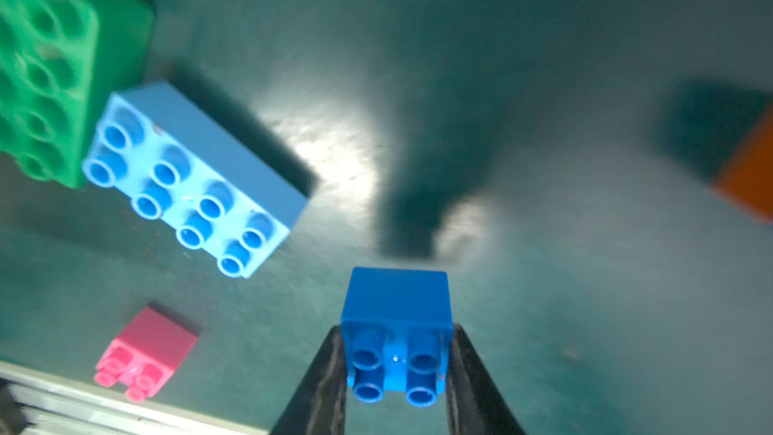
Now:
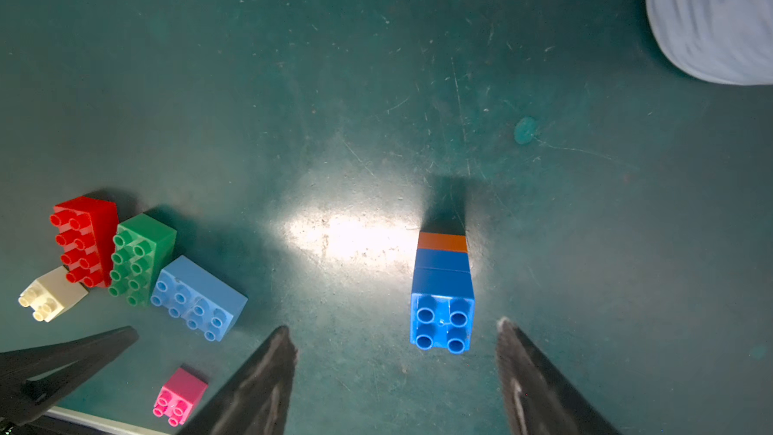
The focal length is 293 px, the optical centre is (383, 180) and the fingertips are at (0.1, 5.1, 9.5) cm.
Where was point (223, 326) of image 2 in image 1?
[263, 250]
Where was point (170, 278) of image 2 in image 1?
[139, 122]
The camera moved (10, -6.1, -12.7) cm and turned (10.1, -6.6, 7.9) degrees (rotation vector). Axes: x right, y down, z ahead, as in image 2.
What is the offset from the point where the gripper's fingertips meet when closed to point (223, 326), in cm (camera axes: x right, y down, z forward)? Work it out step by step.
Same point in image 1: (263, 250)
Lens distortion: small
Without the rotation = (263, 250) rotated by (-10.1, 6.6, -7.9) degrees = (309, 318)
Parallax in x = 309 - 223 = 86 px
Pixels from centre = 309 - 383 = -74 px
Depth = (focal length * move right - pixels from centre * move ahead) / parallax = (293 * 10 - (-74) * (-12.7)) / 86 = (2930 - 939.8) / 86 = 1990.2 / 86 = 23.1 cm
Right of the camera ~ -12.7 cm
Down from the camera ~ 10.8 cm
From the fingertips = (right, down, depth) - fingertips = (-12.7, 10.8, 23.1) - (0.1, 5.1, 9.5) = (-12.8, 5.7, 13.6) cm
Between the fingers? no
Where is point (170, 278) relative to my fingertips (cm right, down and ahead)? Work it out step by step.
Same point in image 1: (139, 122)
Lens distortion: small, but non-square pixels can throw off triangulation
Depth ~ 22.7 cm
Right of the camera ~ -16.6 cm
Down from the camera ~ 7.2 cm
From the fingertips = (right, down, depth) - fingertips = (-16.6, 7.2, 22.7) - (0.1, 5.1, 9.5) = (-16.7, 2.1, 13.2) cm
Between the fingers? no
